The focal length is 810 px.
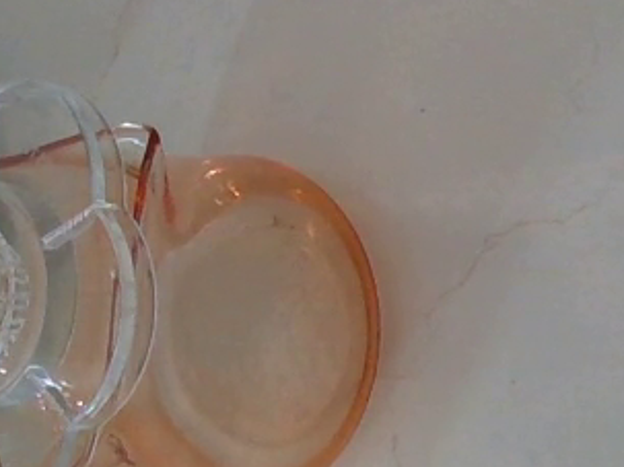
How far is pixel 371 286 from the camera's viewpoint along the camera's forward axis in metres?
0.233

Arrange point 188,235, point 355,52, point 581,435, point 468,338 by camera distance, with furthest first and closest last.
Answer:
1. point 188,235
2. point 355,52
3. point 468,338
4. point 581,435

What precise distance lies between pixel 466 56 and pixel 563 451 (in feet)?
0.364

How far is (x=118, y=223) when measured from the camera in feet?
0.554

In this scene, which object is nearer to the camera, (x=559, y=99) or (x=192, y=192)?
(x=559, y=99)

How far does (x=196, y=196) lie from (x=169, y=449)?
0.083 m

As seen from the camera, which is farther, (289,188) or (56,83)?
(56,83)

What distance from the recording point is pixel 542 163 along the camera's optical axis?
0.209 meters

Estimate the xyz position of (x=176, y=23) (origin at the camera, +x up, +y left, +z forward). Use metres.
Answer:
(0.072, 0.045, 0.293)

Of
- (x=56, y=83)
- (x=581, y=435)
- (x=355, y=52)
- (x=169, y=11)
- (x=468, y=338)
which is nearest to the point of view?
(x=581, y=435)

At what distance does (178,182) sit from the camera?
281 millimetres

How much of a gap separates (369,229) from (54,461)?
4.25 inches

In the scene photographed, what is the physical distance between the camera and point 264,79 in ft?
0.875

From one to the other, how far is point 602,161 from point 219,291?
128mm

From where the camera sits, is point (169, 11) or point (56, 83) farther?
point (56, 83)

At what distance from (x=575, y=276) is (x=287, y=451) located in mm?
102

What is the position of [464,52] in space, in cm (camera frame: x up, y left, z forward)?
(5.1, -4.3, 22.7)

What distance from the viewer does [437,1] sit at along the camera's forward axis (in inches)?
9.21

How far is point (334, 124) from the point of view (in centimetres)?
24.9

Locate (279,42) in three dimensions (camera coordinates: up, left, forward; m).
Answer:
(0.060, 0.010, 0.265)

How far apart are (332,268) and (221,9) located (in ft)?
0.328

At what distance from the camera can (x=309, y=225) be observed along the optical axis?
24.8 cm

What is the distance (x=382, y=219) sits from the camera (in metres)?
0.235
